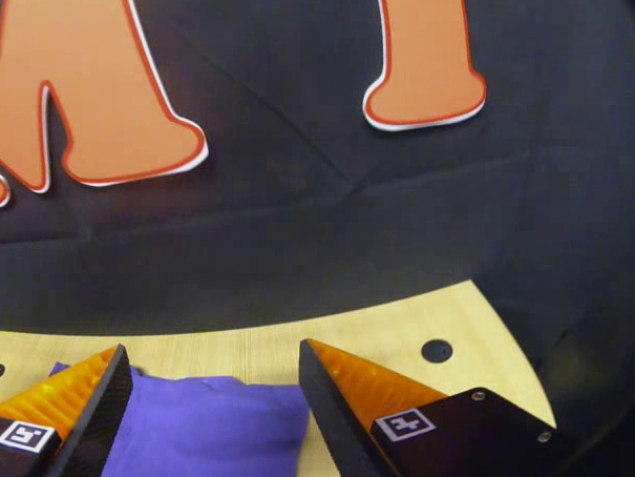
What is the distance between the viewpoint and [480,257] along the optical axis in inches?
22.26

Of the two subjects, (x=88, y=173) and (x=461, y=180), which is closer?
(x=88, y=173)

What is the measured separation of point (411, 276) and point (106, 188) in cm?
47.5

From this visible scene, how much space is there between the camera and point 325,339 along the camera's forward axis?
21.82 inches

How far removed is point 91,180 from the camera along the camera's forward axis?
273mm

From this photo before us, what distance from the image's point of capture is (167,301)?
463 mm

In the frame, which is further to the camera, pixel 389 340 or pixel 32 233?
pixel 389 340

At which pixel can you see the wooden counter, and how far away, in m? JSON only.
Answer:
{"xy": [367, 334], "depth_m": 0.556}

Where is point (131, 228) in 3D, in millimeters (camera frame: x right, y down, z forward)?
(-208, -10, 338)

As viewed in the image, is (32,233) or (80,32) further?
(32,233)

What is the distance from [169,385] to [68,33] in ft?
1.776

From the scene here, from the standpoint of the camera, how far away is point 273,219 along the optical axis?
379 millimetres

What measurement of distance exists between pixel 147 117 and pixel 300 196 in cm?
18.5

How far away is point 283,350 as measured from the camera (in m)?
0.536

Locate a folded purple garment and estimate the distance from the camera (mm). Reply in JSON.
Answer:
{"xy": [200, 460], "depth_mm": 339}

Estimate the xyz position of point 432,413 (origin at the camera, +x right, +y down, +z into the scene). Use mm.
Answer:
(40, 59, 86)

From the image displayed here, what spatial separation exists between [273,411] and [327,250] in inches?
10.47

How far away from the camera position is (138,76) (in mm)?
219

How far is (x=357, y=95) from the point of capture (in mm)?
292
